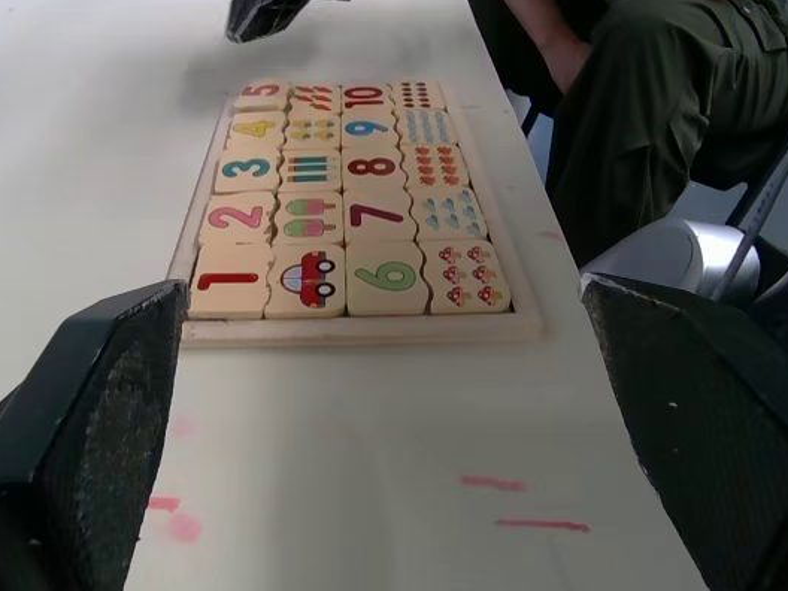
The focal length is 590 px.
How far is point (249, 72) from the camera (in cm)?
37.6
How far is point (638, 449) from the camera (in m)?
0.09
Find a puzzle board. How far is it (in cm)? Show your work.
Location: (346, 224)
Edge pixels: (189, 214), (497, 208)
Size in pixels = √((497 − 189)² + (214 − 208)²) = 308 px
Real size ≈ 13.4 cm
Distance from the camera = focal length × real size / size in pixels = 590 × 13.4 / 308 = 25.7 cm
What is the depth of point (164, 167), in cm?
29.0
